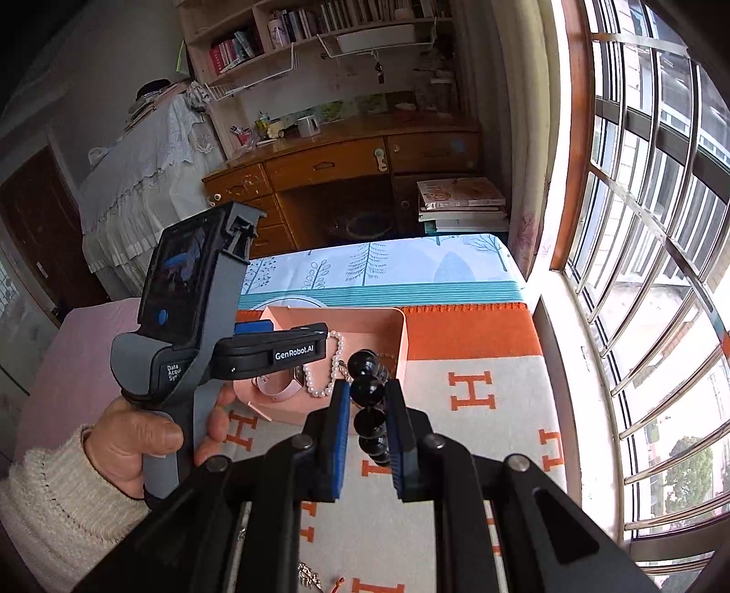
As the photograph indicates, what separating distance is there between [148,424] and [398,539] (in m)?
0.216

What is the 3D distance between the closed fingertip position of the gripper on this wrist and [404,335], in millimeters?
163

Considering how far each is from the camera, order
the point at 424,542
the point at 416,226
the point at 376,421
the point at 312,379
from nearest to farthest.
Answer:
the point at 376,421
the point at 424,542
the point at 312,379
the point at 416,226

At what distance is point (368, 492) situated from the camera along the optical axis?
221 mm

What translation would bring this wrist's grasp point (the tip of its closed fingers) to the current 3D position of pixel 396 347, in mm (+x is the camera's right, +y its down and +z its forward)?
(34, 1, 185)

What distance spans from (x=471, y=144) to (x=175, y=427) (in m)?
1.063

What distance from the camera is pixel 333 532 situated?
0.652 feet

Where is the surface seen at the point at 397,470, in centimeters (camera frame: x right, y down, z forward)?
(0.9, 4.6, 7.4)

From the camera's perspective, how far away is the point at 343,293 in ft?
1.329

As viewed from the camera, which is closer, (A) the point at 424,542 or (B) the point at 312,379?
(A) the point at 424,542

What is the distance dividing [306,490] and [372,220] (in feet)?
4.531

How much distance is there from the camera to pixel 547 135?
374 mm

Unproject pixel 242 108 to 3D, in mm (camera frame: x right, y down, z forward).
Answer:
(-702, -1173, 1152)

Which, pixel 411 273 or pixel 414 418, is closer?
pixel 414 418

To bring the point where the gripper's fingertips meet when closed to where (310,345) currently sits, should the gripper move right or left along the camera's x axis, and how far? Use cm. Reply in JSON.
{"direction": "left", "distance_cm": 4.0}

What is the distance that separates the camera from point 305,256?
0.491 m

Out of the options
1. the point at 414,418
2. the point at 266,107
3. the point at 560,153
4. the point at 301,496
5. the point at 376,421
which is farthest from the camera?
the point at 266,107

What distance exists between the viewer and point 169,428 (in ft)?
0.352

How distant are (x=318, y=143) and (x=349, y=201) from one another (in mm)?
505

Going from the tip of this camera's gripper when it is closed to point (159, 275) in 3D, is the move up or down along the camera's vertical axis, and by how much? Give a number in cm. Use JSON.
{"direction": "up", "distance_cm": 6.4}

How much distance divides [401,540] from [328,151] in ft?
3.584

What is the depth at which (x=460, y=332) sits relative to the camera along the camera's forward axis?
0.315 m

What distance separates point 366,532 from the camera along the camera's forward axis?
195 mm

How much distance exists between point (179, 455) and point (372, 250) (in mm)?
405

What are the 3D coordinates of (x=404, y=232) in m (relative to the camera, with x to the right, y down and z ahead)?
(0.159, -0.344, 1.132)

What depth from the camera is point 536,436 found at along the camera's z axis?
216 mm

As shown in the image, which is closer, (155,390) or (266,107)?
(155,390)
